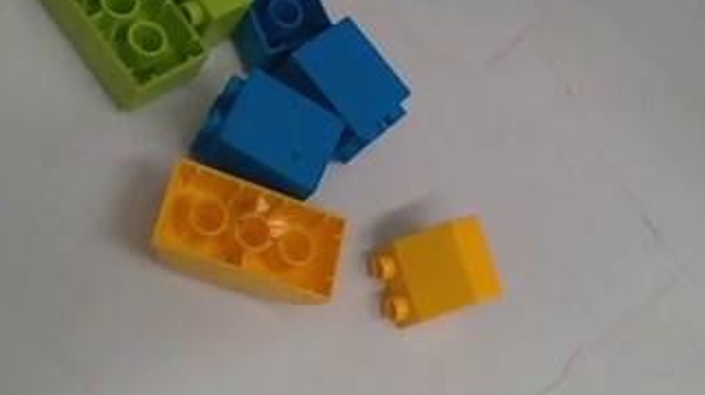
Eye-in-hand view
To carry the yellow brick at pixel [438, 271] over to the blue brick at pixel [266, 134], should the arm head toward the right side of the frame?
no
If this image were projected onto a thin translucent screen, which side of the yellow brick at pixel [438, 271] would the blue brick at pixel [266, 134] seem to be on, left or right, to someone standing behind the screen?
right
